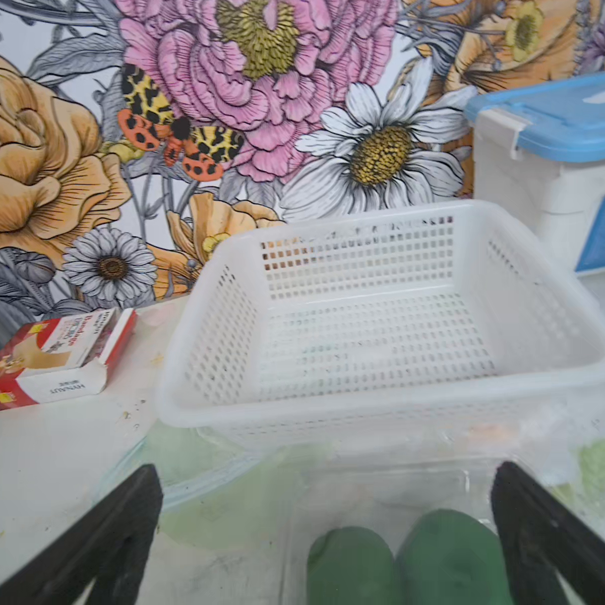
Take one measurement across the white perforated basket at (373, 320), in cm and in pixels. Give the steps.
Physical size ≈ 35.2 cm
Edge pixels: (168, 348), (589, 294)
Size in the image = √((589 - 168)² + (348 - 294)²) = 424 px
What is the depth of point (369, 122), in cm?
51.0
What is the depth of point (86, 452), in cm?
35.1
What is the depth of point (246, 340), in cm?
40.5
